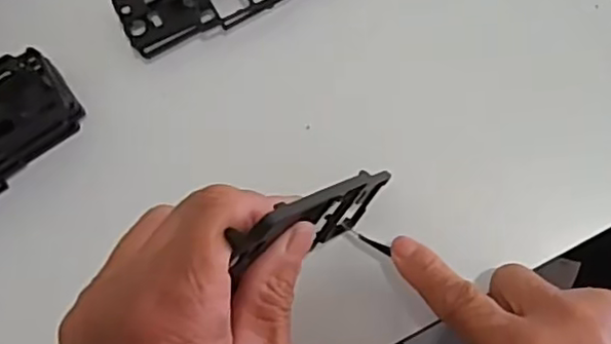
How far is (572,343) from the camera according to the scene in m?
0.221

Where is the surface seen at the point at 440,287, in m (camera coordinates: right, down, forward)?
(0.056, 0.047, 0.261)

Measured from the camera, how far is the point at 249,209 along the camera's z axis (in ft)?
0.674

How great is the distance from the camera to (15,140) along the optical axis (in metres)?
0.328

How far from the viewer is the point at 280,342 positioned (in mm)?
218

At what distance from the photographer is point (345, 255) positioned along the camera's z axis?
311 millimetres

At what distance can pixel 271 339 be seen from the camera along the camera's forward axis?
0.710ft

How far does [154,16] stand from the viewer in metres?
0.353

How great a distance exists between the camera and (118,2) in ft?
1.148

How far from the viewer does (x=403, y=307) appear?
302mm
